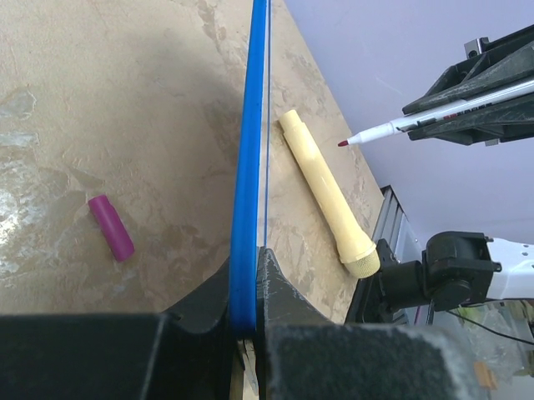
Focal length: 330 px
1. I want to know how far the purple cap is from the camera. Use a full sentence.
Along the camera's viewing axis, the purple cap is 196mm out.
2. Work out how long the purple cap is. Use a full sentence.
Based on the photo, the length of the purple cap is estimated at 41mm.
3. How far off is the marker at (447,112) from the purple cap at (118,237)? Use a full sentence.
distance from the purple cap at (118,237) to the marker at (447,112) is roughly 217mm
